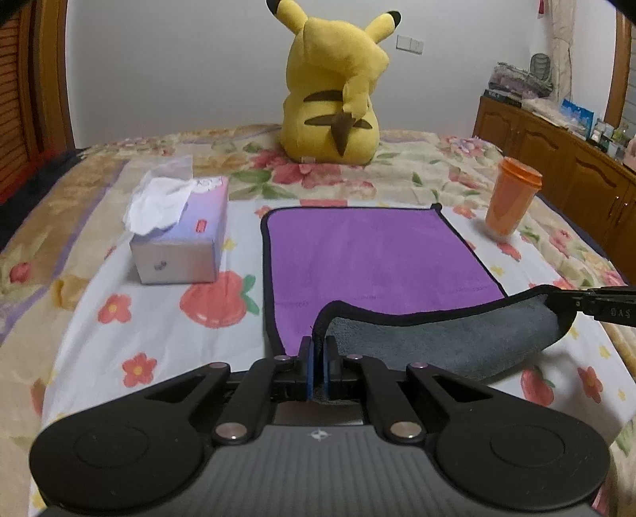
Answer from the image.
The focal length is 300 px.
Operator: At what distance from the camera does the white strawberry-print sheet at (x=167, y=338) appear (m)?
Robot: 0.232 m, roughly.
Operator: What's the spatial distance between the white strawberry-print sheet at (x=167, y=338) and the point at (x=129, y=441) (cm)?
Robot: About 20.9 cm, straight-line.
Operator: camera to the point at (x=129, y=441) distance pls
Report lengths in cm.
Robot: Roughly 4.7 cm.
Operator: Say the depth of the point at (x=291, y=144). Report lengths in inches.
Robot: 24.4 in or so.
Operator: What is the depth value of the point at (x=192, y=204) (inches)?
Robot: I'd say 11.6 in.
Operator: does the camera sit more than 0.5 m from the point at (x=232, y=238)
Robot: no
